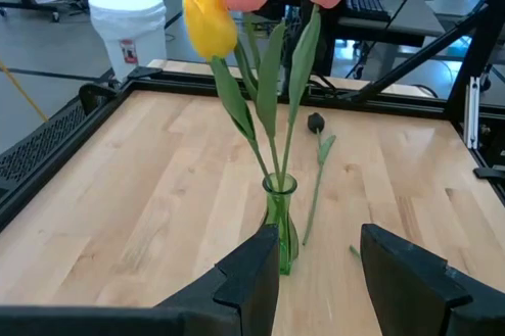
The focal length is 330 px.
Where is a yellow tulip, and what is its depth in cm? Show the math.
Position in the image: (210, 25)
Endpoints: (188, 33), (233, 20)
Span in the image = √((233 − 188)² + (33 − 20)²) = 47 px
True span ≈ 3.0 cm
Distance from the camera = focal length × true span ÷ span in the image = 330 × 3.0 ÷ 47 = 21.1 cm
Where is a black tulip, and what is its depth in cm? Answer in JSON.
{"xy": [317, 122], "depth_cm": 66.8}
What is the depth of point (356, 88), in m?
0.837
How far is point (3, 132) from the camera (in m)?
2.073
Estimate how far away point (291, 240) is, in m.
0.398
